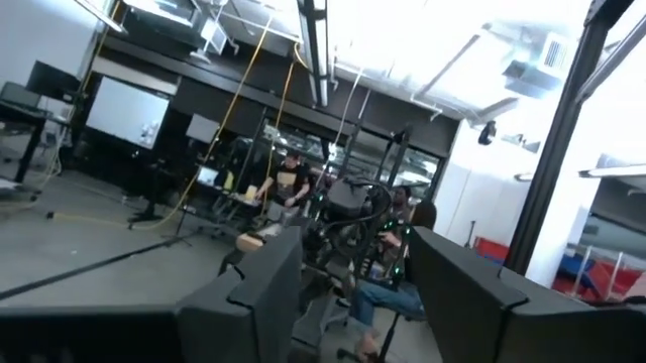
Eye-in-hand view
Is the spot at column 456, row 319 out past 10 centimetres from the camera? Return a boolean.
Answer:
false
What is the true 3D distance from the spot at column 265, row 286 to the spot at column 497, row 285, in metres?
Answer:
0.047 metres
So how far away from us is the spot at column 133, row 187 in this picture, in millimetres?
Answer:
3441 millimetres
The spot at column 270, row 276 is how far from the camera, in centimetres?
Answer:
7.0 centimetres
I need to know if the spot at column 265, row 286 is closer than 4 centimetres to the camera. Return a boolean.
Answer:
false
